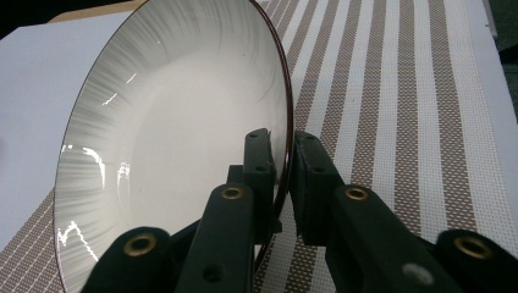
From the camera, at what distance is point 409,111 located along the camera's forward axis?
0.167 metres

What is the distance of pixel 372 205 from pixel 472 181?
10.5 centimetres

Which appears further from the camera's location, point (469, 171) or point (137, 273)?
point (469, 171)

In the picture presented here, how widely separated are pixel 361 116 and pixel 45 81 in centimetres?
40.4

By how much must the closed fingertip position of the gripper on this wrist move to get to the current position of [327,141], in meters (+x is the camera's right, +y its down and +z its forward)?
(0.035, -0.010, 0.057)

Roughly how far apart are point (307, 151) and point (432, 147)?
104 mm

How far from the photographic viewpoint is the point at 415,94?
6.84 inches

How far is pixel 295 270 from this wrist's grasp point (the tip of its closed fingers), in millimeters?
58

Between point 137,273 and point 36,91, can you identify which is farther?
point 36,91

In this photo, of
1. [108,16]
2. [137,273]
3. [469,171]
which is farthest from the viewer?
[108,16]

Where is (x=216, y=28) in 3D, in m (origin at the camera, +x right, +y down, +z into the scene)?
(-0.021, -0.061, 0.137)

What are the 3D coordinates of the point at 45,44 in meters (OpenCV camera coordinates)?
(-0.368, -0.176, 0.455)

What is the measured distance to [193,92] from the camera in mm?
160

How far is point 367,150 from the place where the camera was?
158mm

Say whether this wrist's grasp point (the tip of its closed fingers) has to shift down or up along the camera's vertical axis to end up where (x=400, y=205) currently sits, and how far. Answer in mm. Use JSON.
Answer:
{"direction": "down", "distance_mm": 24}

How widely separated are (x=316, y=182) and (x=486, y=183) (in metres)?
0.113

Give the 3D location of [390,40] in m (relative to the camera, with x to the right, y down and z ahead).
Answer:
(0.106, -0.085, 0.213)

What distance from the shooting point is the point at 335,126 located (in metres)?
0.175

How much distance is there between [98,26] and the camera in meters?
0.440

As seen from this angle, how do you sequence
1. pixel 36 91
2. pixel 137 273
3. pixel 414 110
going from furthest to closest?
pixel 36 91 > pixel 414 110 > pixel 137 273

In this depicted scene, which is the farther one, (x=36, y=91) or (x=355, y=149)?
(x=36, y=91)

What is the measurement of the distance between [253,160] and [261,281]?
79 millimetres

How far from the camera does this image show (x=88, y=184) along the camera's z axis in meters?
0.177

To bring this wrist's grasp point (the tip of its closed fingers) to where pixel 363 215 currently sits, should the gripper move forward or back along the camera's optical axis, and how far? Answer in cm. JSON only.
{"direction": "back", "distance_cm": 5.2}

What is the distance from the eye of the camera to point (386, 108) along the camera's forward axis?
17.4 cm

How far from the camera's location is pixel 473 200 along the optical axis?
0.127m
